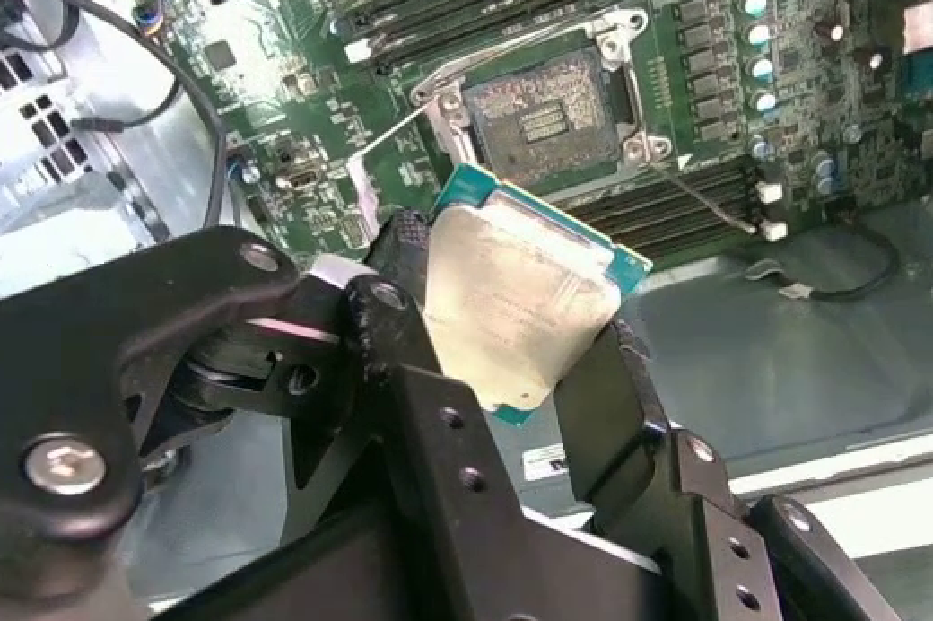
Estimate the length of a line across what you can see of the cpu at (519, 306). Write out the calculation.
Physical size ≈ 4.0 cm
Endpoints: (427, 253), (587, 346)
Size in pixels = √((587 - 427)² + (346 - 253)²) = 185 px
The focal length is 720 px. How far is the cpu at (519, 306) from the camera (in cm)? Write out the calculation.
Depth = focal length × physical size / size in pixels = 720 × 4.0 / 185 = 15.6 cm
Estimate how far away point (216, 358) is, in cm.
10.1
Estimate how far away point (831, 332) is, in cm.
28.7
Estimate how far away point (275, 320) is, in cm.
10.3
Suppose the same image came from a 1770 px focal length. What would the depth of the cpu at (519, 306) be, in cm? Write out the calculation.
Depth = focal length × physical size / size in pixels = 1770 × 4.0 / 185 = 38.3 cm
